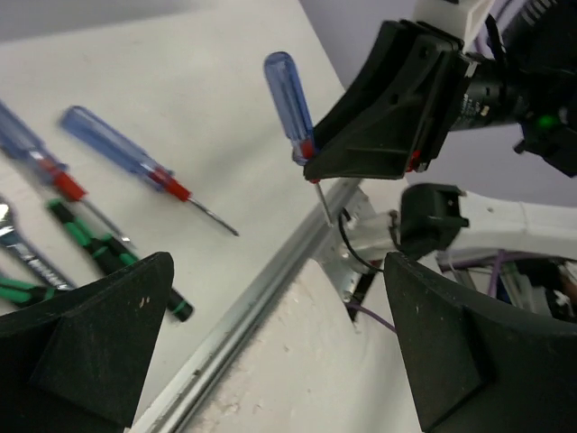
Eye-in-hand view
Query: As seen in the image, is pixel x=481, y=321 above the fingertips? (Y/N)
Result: N.
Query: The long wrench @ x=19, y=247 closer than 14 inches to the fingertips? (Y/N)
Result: Y.
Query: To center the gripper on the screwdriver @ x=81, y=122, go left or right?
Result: It's left for the screwdriver @ x=81, y=122.
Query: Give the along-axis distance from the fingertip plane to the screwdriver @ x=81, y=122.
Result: About 15.9 centimetres along the axis.
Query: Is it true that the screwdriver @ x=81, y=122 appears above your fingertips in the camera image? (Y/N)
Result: Y.
